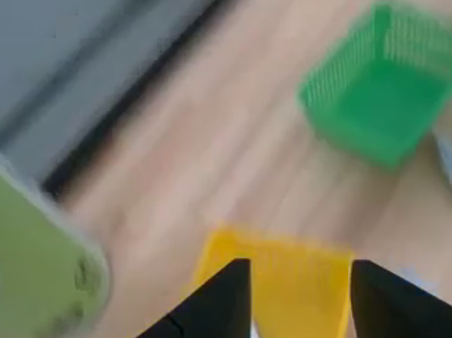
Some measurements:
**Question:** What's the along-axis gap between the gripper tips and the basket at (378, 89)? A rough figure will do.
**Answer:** 38 cm

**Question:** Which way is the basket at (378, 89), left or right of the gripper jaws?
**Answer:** right

